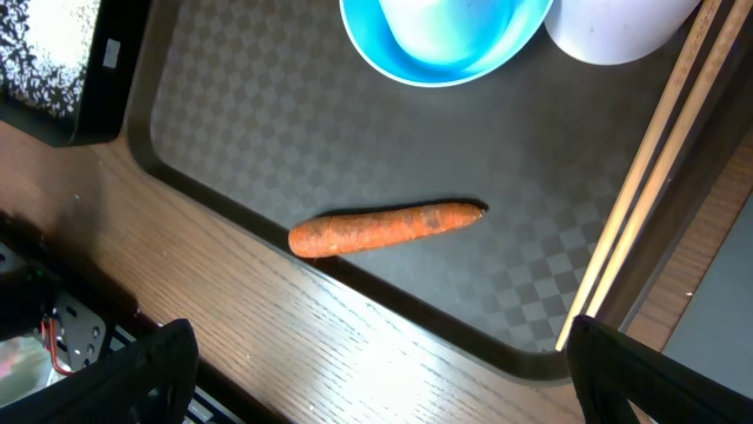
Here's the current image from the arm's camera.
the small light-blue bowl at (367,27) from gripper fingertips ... 197 mm
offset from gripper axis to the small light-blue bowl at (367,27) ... left 4 mm / up 76 mm
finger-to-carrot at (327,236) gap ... 167 mm
